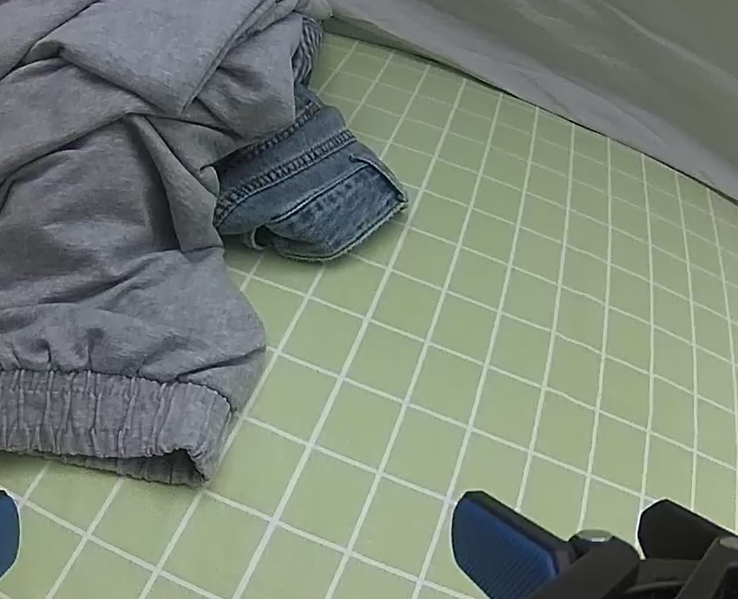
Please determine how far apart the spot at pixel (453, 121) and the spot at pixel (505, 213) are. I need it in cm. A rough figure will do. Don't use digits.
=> twelve centimetres
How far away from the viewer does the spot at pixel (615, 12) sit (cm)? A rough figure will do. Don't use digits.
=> fifty-three centimetres
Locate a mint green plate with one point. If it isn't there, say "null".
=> null
